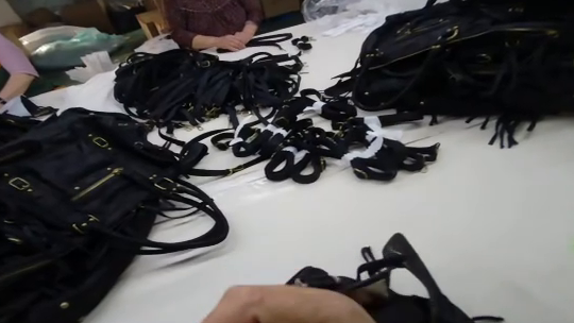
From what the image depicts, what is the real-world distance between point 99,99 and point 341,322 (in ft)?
3.815

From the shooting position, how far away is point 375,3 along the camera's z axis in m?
1.435

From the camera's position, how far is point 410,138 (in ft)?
2.331

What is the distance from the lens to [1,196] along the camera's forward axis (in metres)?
0.421

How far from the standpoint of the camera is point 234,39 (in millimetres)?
1498

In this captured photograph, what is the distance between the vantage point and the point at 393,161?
2.008 feet

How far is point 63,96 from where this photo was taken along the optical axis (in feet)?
4.192

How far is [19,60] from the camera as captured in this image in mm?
1258

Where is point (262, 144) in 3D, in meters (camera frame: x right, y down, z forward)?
(-0.056, -0.048, 0.692)

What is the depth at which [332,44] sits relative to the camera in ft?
4.302

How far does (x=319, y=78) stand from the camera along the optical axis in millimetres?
1043

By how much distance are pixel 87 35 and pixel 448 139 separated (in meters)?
5.626

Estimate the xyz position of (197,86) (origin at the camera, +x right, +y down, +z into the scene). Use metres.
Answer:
(-0.266, -0.291, 0.942)

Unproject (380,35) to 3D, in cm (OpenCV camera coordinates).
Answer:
(21.3, -39.4, 82.8)

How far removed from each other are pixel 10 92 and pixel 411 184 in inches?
61.11

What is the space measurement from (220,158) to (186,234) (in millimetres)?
249
